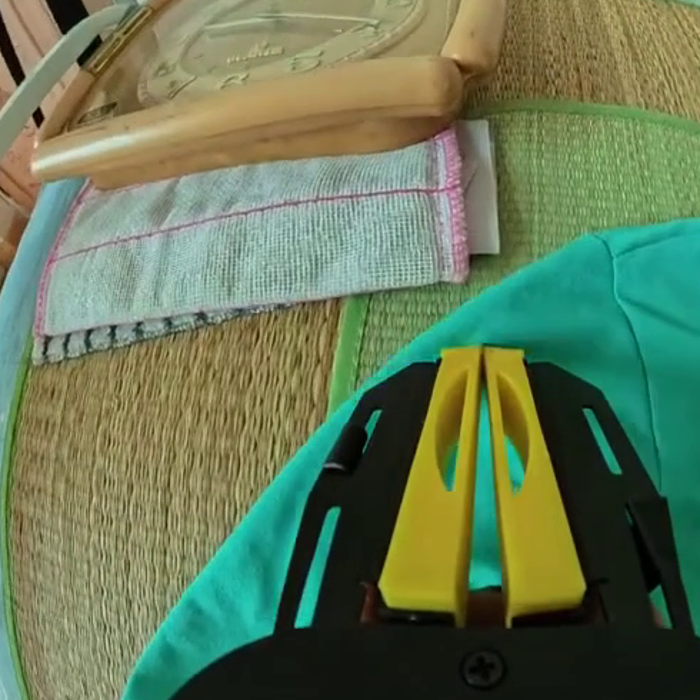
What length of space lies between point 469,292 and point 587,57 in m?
0.266

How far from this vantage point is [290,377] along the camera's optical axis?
223 mm

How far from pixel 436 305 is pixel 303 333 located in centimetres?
7.6

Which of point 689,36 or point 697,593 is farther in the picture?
point 689,36

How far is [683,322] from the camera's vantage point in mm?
164

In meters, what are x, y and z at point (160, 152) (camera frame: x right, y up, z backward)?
(-0.133, 0.127, -0.244)

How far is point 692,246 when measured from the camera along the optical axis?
170 mm

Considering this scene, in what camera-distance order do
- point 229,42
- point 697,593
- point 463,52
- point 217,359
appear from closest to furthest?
1. point 697,593
2. point 463,52
3. point 217,359
4. point 229,42

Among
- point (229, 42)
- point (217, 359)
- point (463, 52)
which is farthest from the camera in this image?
point (229, 42)

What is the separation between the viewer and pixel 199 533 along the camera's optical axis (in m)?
0.211

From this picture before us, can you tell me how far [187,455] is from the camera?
0.742 feet

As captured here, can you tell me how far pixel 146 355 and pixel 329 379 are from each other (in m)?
0.130

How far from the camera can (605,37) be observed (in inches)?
10.28

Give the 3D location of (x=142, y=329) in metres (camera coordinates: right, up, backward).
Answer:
(-0.138, 0.014, -0.255)

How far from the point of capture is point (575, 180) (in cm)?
21.9

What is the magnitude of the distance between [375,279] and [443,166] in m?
0.081

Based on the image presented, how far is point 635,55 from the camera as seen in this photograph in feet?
0.812

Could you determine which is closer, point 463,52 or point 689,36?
point 463,52

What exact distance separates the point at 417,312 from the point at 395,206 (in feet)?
0.196

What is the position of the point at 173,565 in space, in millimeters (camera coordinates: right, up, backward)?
(-110, -118, -209)

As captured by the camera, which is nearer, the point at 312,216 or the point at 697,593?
the point at 697,593

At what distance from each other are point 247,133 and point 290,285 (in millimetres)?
103

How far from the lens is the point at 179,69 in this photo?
0.997ft
